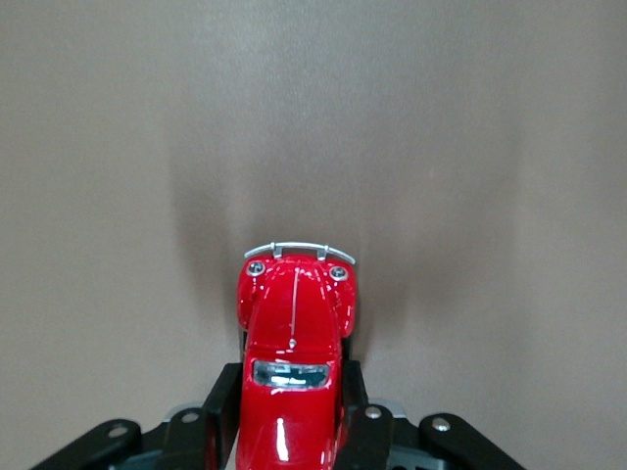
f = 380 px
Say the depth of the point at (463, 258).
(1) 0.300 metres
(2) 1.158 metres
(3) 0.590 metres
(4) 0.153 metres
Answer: 4
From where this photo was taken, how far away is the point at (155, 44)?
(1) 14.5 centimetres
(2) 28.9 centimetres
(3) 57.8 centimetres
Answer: 1
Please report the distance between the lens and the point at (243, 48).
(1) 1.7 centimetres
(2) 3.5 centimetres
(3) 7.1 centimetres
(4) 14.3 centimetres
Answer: 4
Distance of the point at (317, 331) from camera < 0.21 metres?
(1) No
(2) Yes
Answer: 2
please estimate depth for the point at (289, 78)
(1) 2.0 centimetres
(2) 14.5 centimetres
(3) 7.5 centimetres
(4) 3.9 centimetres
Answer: 2
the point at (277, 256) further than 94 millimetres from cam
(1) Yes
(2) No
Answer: 1
